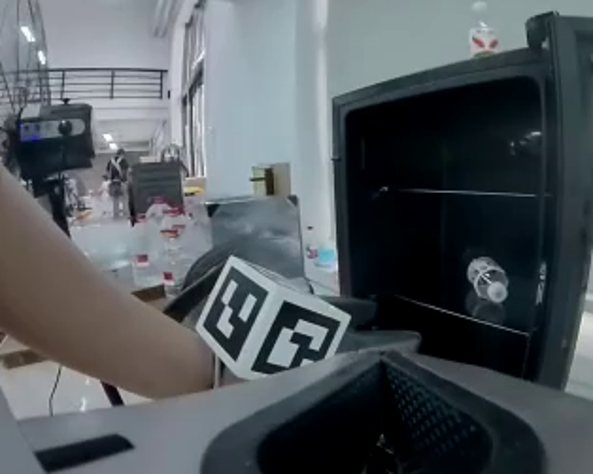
Say the depth of the surface at (x=471, y=389). Answer: Approximately 2.8 inches.
Looking at this photo, what's the depth of the surface at (x=306, y=270)? Answer: Approximately 72.0 inches.
How far does the surface at (x=214, y=76) lie from the point of view of this shot? Answer: Approximately 119.6 inches.
Does the surface at (x=410, y=399) or the surface at (x=380, y=17) sit farther from the camera? Answer: The surface at (x=380, y=17).
Depth of the surface at (x=337, y=165) from the viewer? Answer: Approximately 19.8 inches.
How far does the camera sit from the surface at (x=297, y=355)? Answer: Approximately 7.5 inches.
What is the direct line distance between the surface at (x=337, y=165) and the surface at (x=471, y=389)? Answer: Approximately 18.4 inches.
